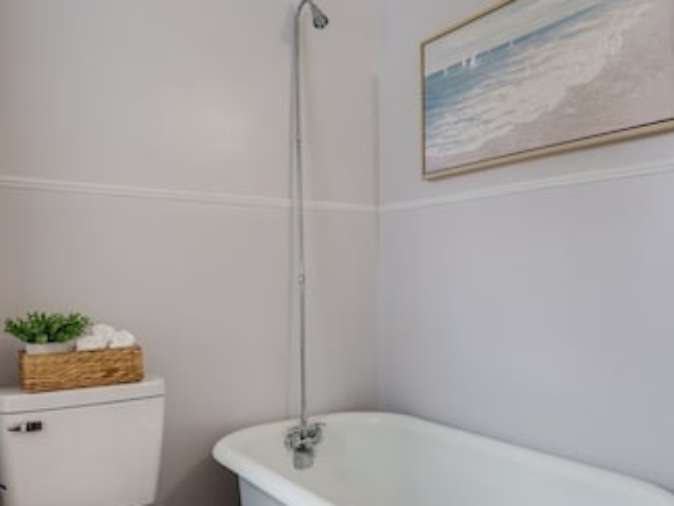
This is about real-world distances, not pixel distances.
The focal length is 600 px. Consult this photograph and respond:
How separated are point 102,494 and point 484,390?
121cm

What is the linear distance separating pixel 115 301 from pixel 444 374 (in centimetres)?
117

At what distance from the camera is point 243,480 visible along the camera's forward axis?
1.94 metres

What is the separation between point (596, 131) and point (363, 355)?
1356 mm

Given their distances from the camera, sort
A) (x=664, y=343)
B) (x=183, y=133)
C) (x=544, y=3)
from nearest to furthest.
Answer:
(x=664, y=343) → (x=544, y=3) → (x=183, y=133)

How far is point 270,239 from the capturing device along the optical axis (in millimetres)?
2382

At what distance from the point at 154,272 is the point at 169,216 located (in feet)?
0.66

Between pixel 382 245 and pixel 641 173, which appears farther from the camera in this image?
pixel 382 245

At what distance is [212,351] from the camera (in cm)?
226

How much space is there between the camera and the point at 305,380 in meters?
2.41

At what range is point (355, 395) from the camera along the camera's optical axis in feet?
8.29

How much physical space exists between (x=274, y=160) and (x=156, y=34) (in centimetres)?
57

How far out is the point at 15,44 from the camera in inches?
79.9

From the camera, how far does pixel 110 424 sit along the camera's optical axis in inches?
70.4

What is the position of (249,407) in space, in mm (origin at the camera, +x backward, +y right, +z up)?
(-2322, -317, -592)

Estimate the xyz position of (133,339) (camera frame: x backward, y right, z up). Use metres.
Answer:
(-1.94, -0.61, -0.27)

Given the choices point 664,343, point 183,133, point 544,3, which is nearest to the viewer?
point 664,343

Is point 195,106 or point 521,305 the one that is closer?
point 521,305

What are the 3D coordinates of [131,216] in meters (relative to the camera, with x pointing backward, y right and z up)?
(-2.15, -0.67, 0.11)

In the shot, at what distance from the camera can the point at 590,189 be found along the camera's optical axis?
5.50 feet

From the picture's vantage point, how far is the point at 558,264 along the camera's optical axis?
1759 mm

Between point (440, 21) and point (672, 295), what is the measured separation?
1379 mm

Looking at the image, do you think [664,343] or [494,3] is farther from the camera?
[494,3]
